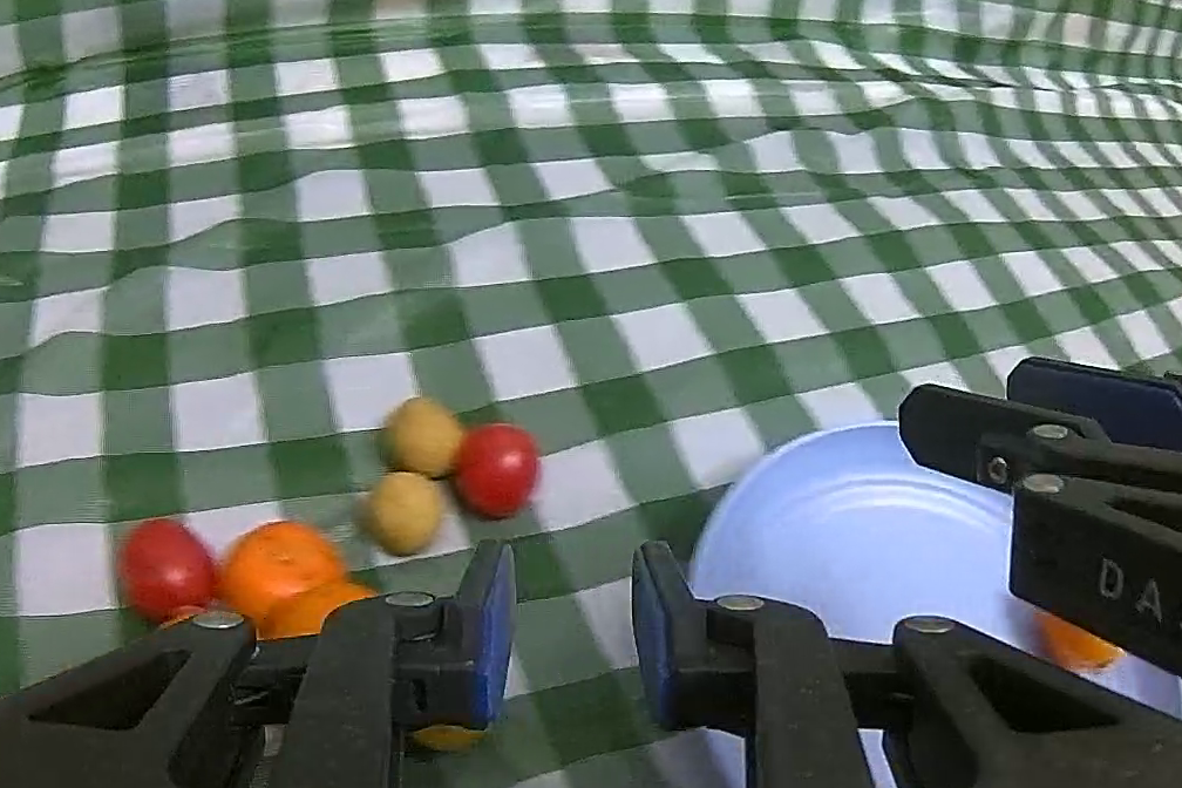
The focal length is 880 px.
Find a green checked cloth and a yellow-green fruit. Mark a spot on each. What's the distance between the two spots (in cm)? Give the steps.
Green checked cloth: pixel (657, 20), depth ≈ 55.8 cm
Yellow-green fruit: pixel (422, 434), depth ≈ 29.8 cm
Gap across the image ≈ 27.3 cm
Depth gap = 55.8 - 29.8 = 26.0 cm
Straight-line distance = sqrt(gap across the image^2 + depth gap^2) = sqrt(27.3^2 + 26.0^2) = 37.7 cm
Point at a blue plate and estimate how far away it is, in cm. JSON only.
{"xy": [839, 523], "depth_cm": 30.8}
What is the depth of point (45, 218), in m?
0.35
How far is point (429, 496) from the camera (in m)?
0.28
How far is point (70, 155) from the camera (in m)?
0.38
